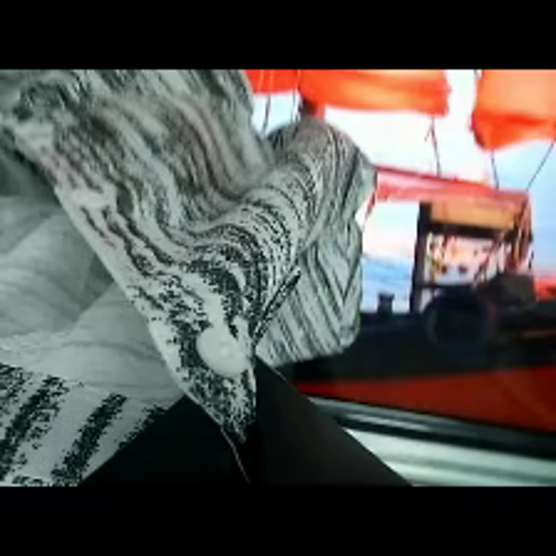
Operator: What distance is the point at (115, 462) from the camera at in cm? Answer in JSON.
Robot: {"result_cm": 10.8}
Operator: Along the viewing direction, how far away is the point at (296, 403) in cm? Answer in JSON.
Robot: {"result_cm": 12.1}
Operator: how far apart the point at (140, 455) and the point at (294, 445)
Give it in cm. Answer in JSON.
Robot: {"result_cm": 2.8}
Operator: So how far away from us is the point at (120, 455) in this picture in cm? Answer in JSON.
Robot: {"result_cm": 10.8}
Operator: Estimate the real-world distance between the point at (296, 403) and the point at (120, 455). Give it in cm. Answer in JSON.
Robot: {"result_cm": 3.8}
Operator: What depth does the camera see the point at (140, 455) at in cm? Answer in JSON.
Robot: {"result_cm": 10.4}
Operator: Estimate the distance between the camera and the point at (207, 435). Give it in cm. Answer in JSON.
Robot: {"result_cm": 11.1}
Operator: Given 5.3 cm, is the point at (202, 457) nearer the camera than that? Answer in JSON.
Robot: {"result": false}
